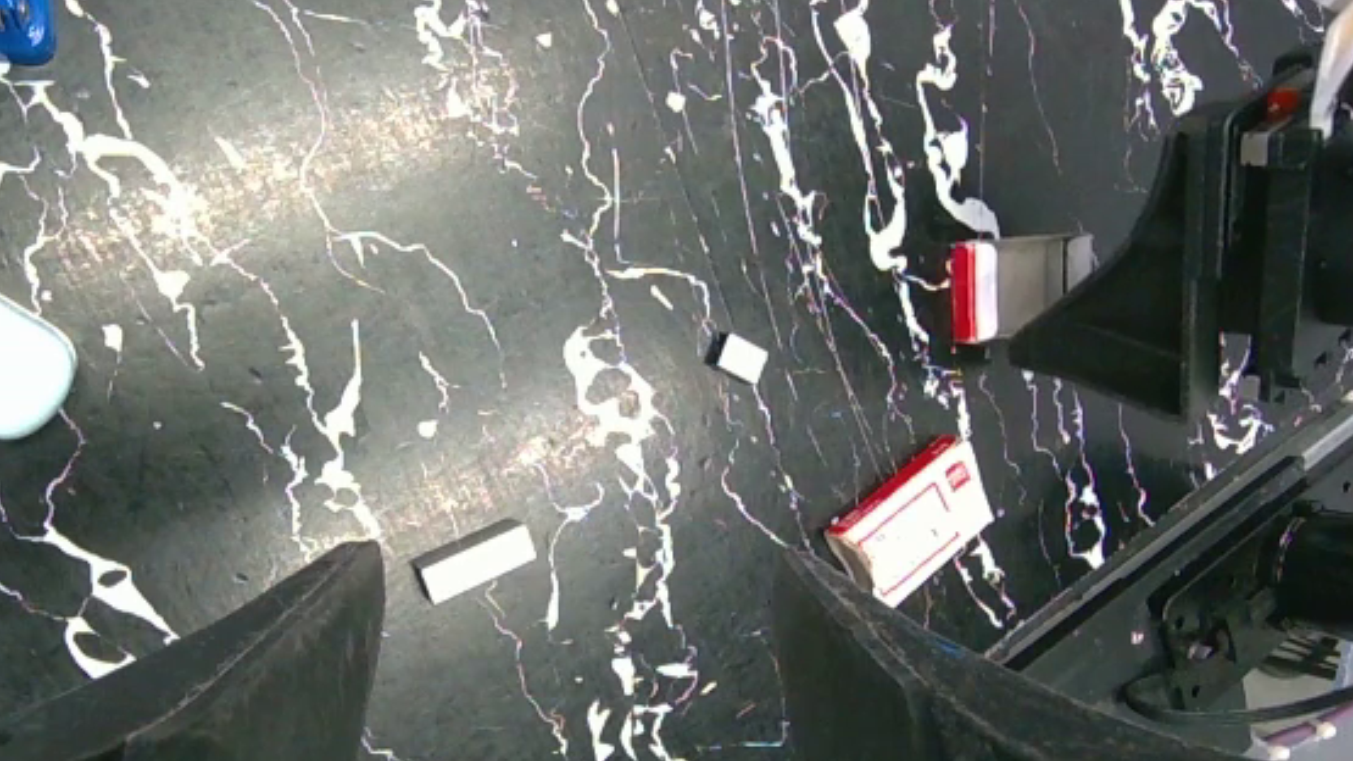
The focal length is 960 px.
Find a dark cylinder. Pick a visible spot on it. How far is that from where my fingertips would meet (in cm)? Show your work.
Where the fingertips would meet: at (574, 568), depth ≈ 14.9 cm
Dark cylinder: at (1327, 554), depth ≈ 44.9 cm
Forward = object depth - fingertip depth = 44.9 - 14.9 = 30.0 cm
Right of the fingertips ≈ 35.5 cm
Down from the fingertips ≈ 3.1 cm
Total distance = √(forward² + right² + down²) = √(30.0² + 35.5² + 3.1²) = 46.6 cm
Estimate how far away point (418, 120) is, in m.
0.283
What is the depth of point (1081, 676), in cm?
43.6
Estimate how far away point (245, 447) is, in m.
0.272
